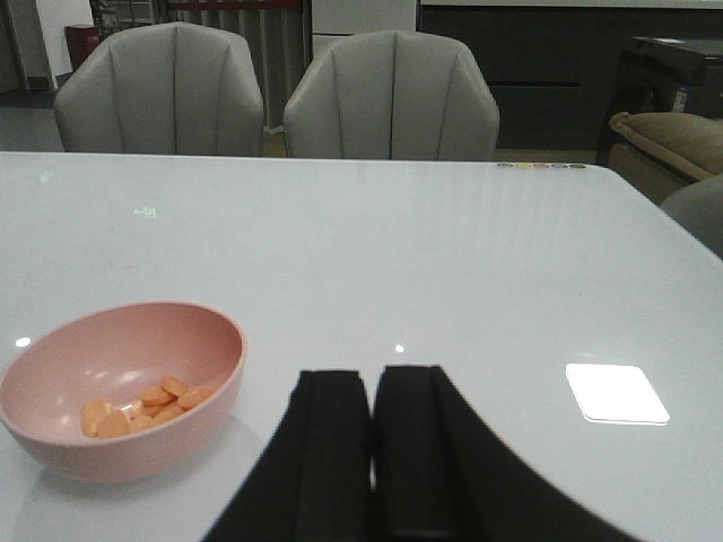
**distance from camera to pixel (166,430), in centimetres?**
28.5

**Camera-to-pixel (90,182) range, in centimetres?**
79.5

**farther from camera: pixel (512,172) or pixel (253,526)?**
pixel (512,172)

